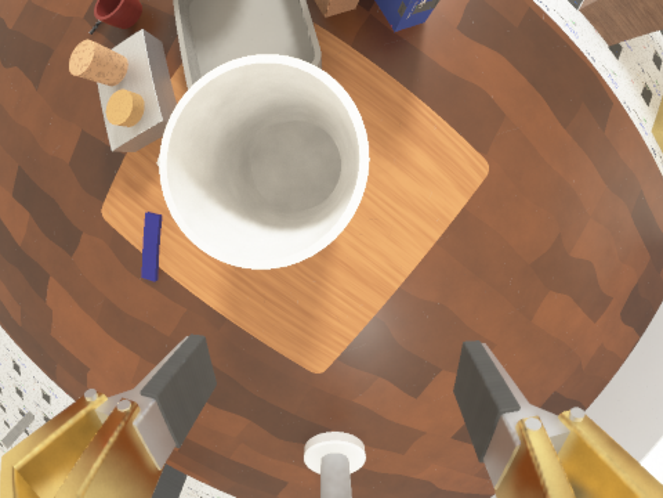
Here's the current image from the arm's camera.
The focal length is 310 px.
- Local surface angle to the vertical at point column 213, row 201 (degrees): 1
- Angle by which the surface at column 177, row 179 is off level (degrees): 90
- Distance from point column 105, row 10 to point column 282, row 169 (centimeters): 30.9
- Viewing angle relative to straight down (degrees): 14
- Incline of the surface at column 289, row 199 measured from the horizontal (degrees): 0
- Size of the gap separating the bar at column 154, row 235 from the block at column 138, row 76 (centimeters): 7.0
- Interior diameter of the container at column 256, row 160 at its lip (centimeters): 9.6
